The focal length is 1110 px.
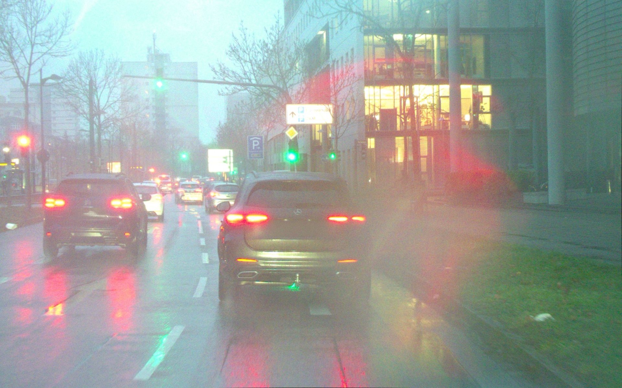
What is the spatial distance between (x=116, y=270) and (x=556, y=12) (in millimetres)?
25682

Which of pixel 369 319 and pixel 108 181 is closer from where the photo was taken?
pixel 369 319

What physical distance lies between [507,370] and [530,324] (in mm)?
1133

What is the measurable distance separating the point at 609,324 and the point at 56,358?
4.91 metres

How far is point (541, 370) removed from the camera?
8639 mm

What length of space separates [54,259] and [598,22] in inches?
1101

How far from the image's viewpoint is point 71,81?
48651mm

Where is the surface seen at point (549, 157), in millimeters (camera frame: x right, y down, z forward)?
(11129, -1496, 51422)

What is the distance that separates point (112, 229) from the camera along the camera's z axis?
68.5 ft

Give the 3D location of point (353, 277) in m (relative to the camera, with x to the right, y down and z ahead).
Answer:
(0.50, 0.98, 12.54)

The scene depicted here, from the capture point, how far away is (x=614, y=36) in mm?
41055

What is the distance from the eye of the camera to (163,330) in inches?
478

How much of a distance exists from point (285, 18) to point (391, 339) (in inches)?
1372

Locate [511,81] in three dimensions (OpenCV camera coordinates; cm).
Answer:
(1377, -737, 7552)

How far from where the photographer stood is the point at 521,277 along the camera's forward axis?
48.0ft

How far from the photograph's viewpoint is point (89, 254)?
2085 cm

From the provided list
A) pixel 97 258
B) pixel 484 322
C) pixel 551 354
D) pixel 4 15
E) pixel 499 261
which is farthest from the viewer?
pixel 4 15

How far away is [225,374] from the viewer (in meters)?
12.4

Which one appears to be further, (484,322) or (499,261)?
(499,261)

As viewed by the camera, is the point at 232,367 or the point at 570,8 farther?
the point at 570,8

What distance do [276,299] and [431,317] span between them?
68.8 inches

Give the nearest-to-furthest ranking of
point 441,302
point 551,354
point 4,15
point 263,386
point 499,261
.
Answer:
point 551,354
point 263,386
point 441,302
point 499,261
point 4,15

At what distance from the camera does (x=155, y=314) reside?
12.7 meters
